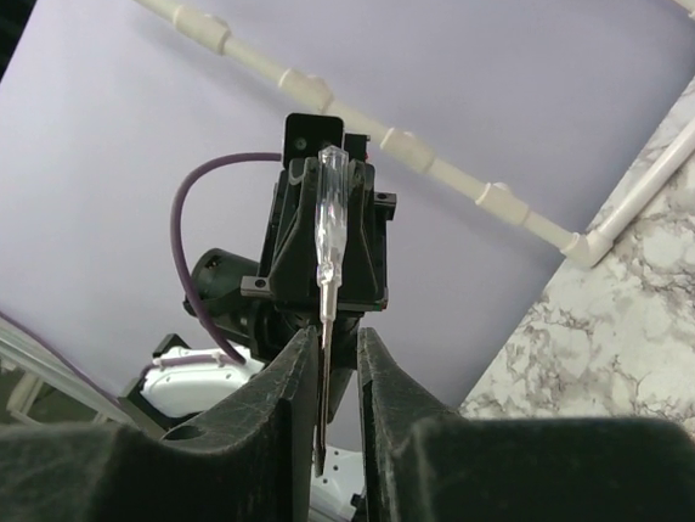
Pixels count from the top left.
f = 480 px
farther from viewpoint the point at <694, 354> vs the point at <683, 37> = the point at <683, 37>
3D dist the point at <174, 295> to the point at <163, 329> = 65 millimetres
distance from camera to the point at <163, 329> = 820 millimetres
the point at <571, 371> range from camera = 557 millimetres
